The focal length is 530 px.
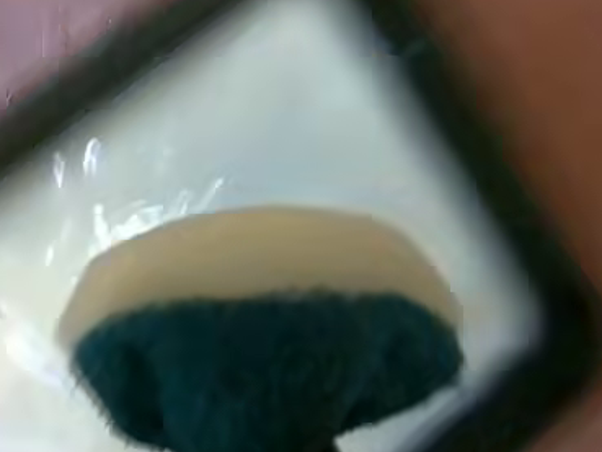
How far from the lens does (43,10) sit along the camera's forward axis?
18.1 centimetres

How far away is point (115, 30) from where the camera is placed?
0.188 metres

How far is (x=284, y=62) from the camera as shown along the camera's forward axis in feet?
0.677

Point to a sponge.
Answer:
(260,320)

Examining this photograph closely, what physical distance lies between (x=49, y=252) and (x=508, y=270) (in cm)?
19.1

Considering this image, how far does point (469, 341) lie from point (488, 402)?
0.104ft

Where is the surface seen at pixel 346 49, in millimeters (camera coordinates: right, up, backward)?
(18, 70, -215)

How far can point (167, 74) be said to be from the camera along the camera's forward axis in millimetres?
193

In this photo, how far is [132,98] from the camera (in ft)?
0.621

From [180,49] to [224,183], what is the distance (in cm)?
5.1

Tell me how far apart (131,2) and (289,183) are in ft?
0.286

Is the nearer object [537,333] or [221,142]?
[221,142]

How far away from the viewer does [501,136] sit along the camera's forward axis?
240 millimetres

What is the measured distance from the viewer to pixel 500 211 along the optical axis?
24.0 cm

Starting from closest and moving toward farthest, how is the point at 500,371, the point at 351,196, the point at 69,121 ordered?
the point at 69,121 < the point at 351,196 < the point at 500,371

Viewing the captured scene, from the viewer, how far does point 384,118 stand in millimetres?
220

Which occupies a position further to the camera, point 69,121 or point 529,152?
point 529,152

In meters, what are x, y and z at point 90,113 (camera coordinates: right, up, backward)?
(-0.075, 0.040, -0.185)
